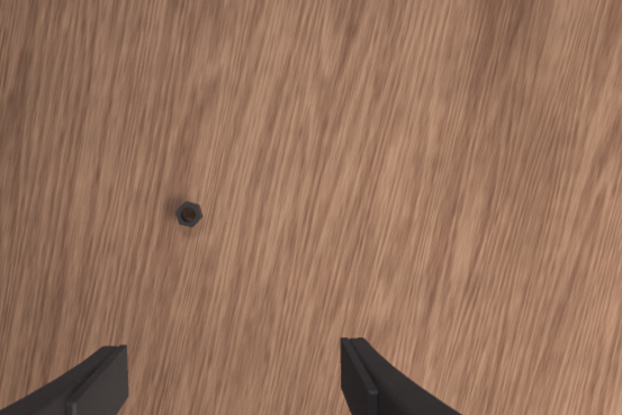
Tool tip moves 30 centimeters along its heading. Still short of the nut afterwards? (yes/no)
no
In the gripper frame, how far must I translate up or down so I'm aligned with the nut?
up 3.0 centimeters
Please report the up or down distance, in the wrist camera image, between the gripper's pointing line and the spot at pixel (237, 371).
down 10.9 centimeters
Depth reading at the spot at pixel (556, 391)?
about 30.0 centimeters
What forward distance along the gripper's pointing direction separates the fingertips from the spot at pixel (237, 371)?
about 18.5 centimeters
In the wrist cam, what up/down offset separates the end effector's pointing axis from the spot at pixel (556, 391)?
down 13.9 centimeters
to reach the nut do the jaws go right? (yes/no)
no
